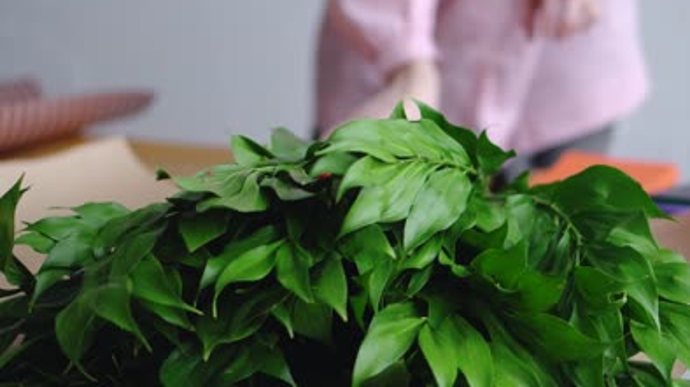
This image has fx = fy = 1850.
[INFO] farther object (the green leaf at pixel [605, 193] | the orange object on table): orange object on table
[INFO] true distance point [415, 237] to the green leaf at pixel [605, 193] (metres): 0.2
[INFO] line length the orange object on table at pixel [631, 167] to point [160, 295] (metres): 1.0
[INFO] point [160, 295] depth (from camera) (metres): 1.4
